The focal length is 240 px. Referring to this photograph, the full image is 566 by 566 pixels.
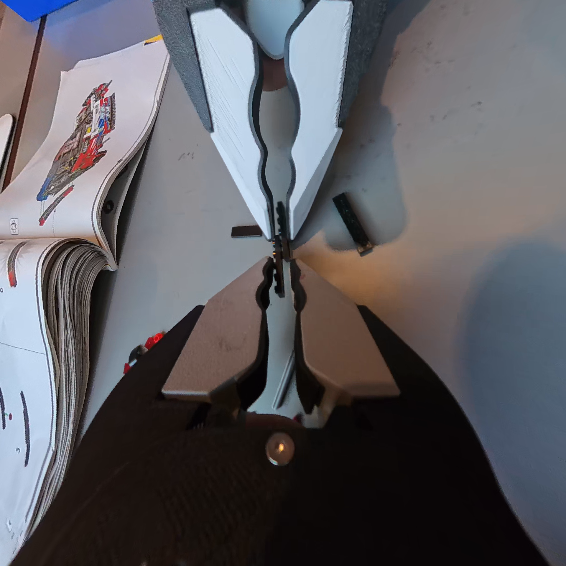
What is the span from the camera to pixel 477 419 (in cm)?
10.8

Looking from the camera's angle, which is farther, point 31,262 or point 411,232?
point 31,262

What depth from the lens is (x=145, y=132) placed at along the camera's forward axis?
228 millimetres

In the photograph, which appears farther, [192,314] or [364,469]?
[192,314]

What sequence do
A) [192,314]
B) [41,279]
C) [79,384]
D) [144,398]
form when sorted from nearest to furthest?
[144,398]
[192,314]
[41,279]
[79,384]

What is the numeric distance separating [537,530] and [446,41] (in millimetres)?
254

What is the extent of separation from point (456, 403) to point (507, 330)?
0.253ft

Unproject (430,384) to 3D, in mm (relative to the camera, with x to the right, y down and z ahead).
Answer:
(41, 28, 67)

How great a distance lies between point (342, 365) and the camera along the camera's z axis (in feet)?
0.235

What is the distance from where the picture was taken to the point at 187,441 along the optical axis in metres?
0.051

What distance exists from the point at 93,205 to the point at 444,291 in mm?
261

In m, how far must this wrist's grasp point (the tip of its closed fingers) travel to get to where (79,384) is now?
0.191

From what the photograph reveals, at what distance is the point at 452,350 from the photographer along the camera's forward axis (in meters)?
0.116

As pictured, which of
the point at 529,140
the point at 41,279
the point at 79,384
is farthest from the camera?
the point at 79,384

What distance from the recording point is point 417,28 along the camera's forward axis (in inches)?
6.16

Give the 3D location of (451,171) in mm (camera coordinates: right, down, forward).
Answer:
(94, -62, 132)

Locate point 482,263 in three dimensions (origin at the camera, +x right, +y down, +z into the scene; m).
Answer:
(0.100, -0.010, 0.119)

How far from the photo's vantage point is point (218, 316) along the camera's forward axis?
9.0cm

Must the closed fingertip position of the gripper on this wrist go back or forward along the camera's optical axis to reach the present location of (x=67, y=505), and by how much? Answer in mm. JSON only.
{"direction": "back", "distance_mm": 107}

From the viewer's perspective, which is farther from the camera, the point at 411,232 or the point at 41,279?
the point at 41,279

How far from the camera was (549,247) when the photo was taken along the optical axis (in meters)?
0.111

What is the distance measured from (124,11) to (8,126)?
9.49 inches

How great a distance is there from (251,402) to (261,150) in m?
0.113

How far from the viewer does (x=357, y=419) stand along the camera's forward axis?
0.061 meters

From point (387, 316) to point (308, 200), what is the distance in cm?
7.7

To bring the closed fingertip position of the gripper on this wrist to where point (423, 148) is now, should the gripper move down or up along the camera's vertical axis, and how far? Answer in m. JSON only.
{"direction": "up", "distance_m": 0.065}

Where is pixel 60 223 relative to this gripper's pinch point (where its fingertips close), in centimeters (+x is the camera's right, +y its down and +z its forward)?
(-19.9, -3.9, 6.1)
